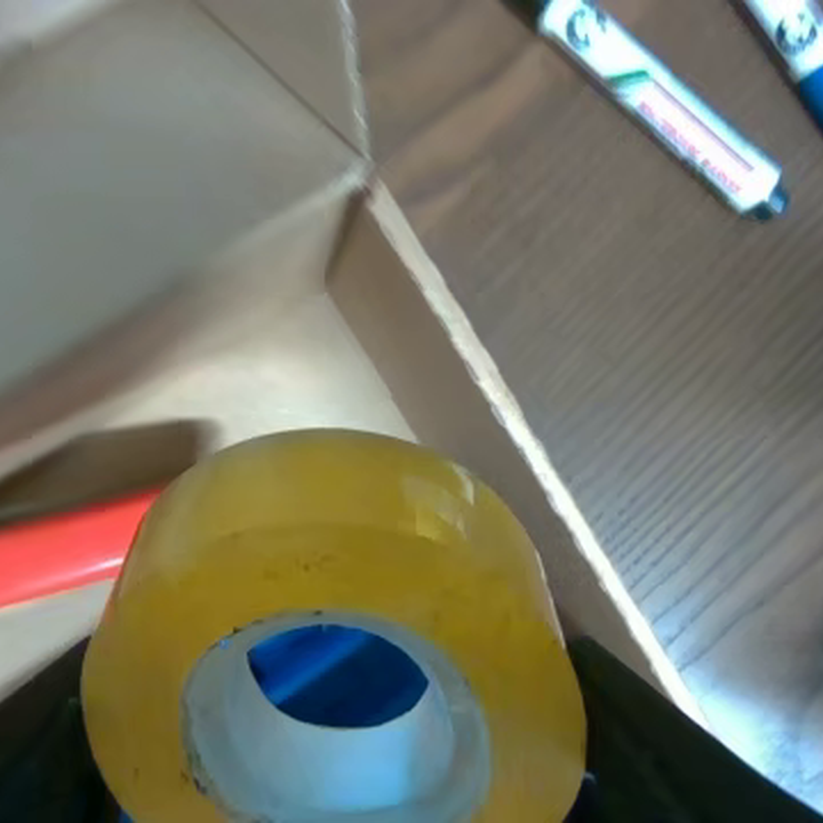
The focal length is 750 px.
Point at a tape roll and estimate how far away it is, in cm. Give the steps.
Pixel: (321, 529)
Opposite edges: (99, 626), (556, 626)
Apparent span = 556 − 99 = 457 px
True span ≈ 4.4 cm
Depth = focal length × true span / apparent span = 750 × 4.4 / 457 = 7.2 cm
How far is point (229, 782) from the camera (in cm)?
8.0
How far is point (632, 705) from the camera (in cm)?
7.2
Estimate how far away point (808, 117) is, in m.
0.253
